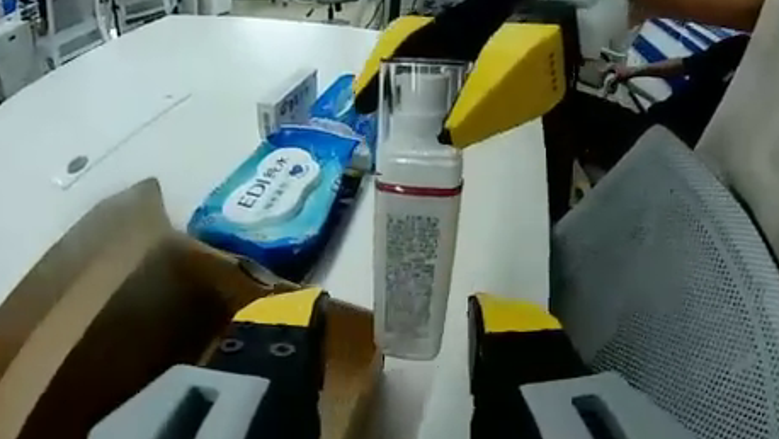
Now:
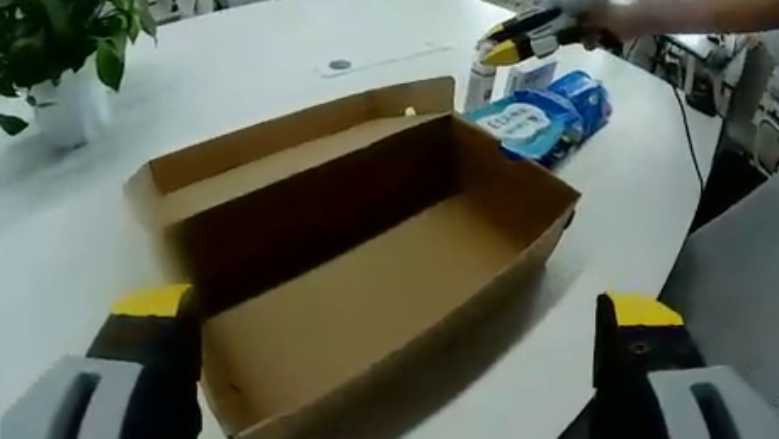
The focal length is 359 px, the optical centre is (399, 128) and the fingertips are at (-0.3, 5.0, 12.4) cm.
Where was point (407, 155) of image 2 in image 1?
[148, 309]
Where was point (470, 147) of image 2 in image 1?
[214, 275]
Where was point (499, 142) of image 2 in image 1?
[242, 259]
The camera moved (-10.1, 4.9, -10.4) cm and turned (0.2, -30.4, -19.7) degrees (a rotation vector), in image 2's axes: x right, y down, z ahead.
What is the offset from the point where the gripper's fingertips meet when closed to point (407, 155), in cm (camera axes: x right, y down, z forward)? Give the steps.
Match in image 1: (148, 309)
Lens distortion: too large to triangulate
Estimated depth ≈ 33.5 cm
Right of the camera = (x - centre x) · depth / focal length = (407 - 399) · 33.5 / 359 = 0.7 cm
Down from the camera = (y - centre y) · depth / focal length = (155 - 128) · 33.5 / 359 = 2.5 cm
Offset = (right, down, depth) - fingertips = (0.7, 2.5, 33.5) - (-0.3, 5.0, 12.4) = (1.0, -2.5, 21.1) cm
Would the fingertips close on that exact spot? no
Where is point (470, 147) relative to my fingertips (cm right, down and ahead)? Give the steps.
Match in image 1: (214, 275)
Lens distortion: too large to triangulate
Estimated depth ≈ 34.4 cm
Right of the camera = (x - centre x) · depth / focal length = (470 - 399) · 34.4 / 359 = 6.8 cm
Down from the camera = (y - centre y) · depth / focal length = (147 - 128) · 34.4 / 359 = 1.8 cm
Offset = (right, down, depth) - fingertips = (6.8, 1.8, 34.4) - (-0.3, 5.0, 12.4) = (7.1, -3.2, 22.0) cm
Would the fingertips close on that exact spot? no
